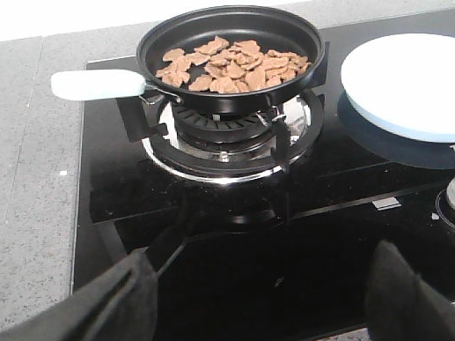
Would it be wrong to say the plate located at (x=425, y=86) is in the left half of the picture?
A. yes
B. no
A.
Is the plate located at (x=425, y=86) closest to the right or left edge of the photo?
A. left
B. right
B.
